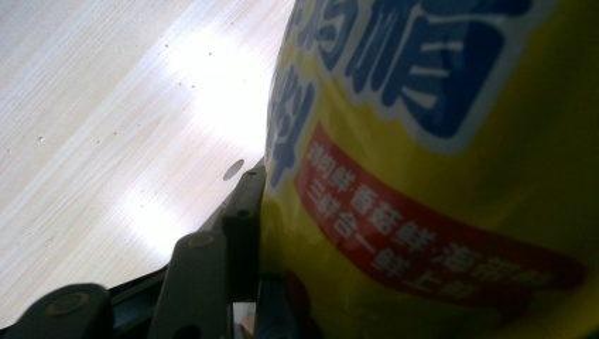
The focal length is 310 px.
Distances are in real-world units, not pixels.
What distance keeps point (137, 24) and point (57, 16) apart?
0.153ft

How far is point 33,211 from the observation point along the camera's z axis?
0.249 metres

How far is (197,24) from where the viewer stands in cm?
23.7

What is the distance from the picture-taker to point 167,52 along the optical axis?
23.5 centimetres

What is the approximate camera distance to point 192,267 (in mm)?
67

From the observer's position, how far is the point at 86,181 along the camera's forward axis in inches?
10.82

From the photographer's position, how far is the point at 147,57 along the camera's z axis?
224 mm

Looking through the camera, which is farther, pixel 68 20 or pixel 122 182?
pixel 122 182

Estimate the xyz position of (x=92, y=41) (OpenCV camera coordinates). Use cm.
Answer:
(-12.3, -7.6, 18.1)

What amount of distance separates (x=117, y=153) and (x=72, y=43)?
127mm

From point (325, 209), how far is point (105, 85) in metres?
0.216

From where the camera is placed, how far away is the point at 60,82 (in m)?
0.184

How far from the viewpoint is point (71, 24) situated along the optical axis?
16.5 cm

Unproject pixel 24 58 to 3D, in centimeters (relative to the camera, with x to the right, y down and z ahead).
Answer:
(-14.3, -5.8, 16.0)

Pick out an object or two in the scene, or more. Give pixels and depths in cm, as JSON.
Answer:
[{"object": "yellow bag", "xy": [437, 175], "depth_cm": 4.6}]

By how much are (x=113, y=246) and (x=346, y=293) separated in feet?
1.480

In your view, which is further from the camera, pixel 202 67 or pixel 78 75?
pixel 202 67

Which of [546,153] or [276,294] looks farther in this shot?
[276,294]
